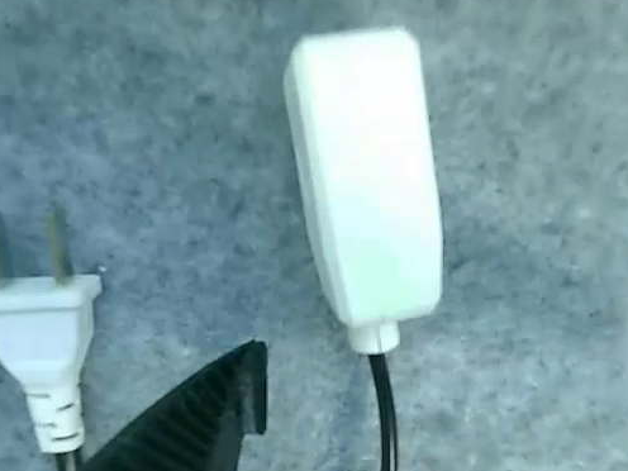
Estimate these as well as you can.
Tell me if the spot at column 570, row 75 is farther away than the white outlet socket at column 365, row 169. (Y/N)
Y
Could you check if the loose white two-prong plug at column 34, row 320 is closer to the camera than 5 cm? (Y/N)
N
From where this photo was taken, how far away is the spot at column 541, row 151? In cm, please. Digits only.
12.7
